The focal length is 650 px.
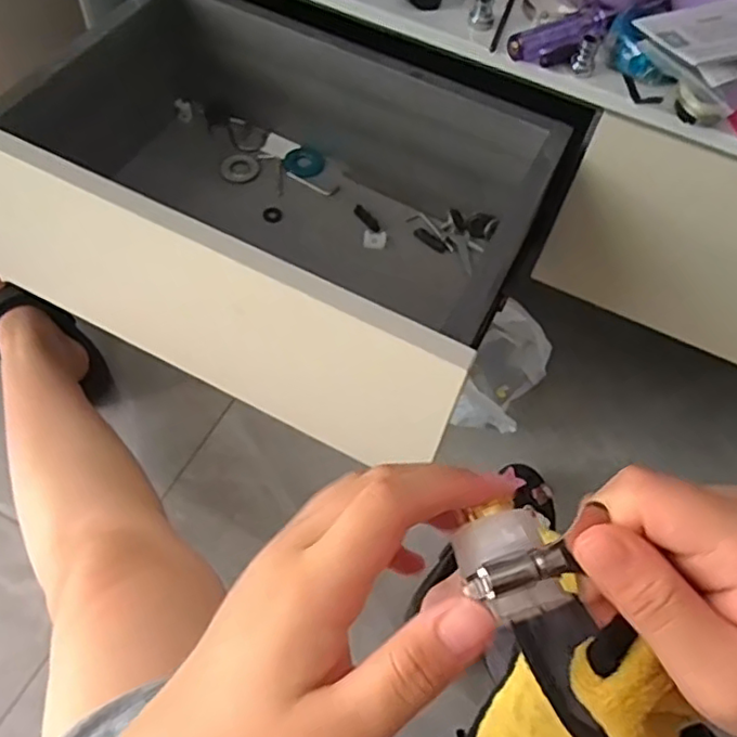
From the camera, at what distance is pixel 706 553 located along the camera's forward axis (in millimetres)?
183

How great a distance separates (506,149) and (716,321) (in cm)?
27.6

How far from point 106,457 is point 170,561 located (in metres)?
0.165

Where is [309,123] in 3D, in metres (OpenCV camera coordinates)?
(-0.067, -0.277, 0.733)

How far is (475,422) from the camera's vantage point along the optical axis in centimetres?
85.6

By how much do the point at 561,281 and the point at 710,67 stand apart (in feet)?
0.801

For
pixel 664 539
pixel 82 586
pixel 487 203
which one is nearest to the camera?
pixel 664 539

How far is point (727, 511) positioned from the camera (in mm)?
185

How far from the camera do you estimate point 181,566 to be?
54.0 cm

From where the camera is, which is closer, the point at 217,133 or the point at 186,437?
the point at 217,133

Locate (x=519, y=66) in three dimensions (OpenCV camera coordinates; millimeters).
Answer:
(127, -253, 545)

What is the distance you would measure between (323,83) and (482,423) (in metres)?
0.459

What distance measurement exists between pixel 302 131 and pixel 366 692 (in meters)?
0.678

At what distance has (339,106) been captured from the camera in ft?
2.263

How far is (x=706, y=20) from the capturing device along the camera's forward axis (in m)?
0.541

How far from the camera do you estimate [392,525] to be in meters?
0.194

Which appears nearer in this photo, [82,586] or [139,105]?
[82,586]

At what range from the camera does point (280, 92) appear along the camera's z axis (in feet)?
2.344

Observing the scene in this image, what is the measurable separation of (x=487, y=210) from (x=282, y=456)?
1.291 ft

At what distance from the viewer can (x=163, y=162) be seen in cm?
72.8

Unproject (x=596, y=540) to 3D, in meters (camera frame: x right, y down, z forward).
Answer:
(0.066, 0.050, 0.188)

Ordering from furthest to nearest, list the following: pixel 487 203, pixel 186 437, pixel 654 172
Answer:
pixel 186 437
pixel 487 203
pixel 654 172

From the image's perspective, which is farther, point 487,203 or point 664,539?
point 487,203
